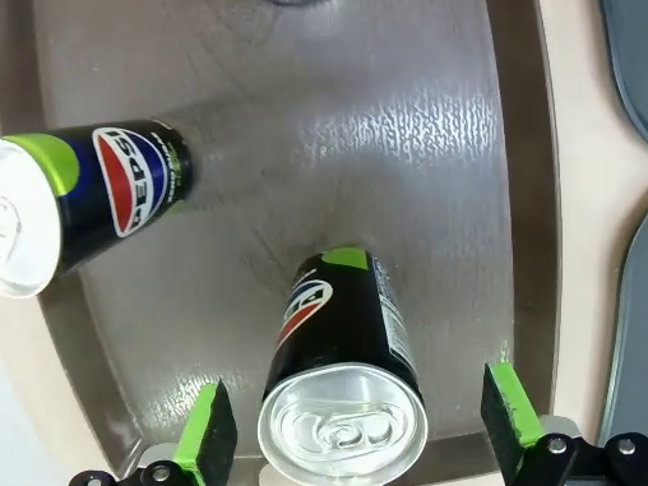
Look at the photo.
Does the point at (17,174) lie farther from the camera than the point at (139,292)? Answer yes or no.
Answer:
no
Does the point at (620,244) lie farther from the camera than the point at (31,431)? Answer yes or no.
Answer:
no
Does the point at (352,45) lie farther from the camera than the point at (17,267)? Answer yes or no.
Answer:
yes
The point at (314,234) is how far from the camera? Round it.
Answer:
9 inches
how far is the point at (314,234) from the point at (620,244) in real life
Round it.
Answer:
7 inches
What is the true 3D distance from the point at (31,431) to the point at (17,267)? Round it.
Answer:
11 inches
